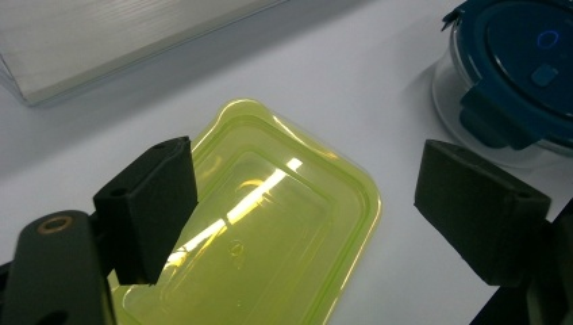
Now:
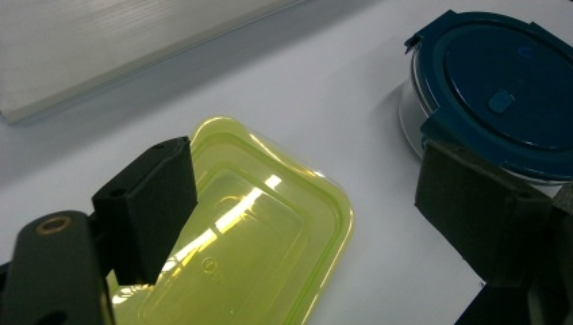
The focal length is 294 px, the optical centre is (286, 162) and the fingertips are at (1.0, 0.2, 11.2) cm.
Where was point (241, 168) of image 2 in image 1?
[264, 151]
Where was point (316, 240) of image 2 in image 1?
[342, 224]
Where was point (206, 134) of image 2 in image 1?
[228, 117]
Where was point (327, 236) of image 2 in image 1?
[353, 220]
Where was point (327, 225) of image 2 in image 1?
[353, 209]
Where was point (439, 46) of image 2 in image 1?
[480, 21]
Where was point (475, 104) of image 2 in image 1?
[517, 78]
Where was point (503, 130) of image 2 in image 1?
[547, 102]
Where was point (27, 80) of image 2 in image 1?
[46, 62]
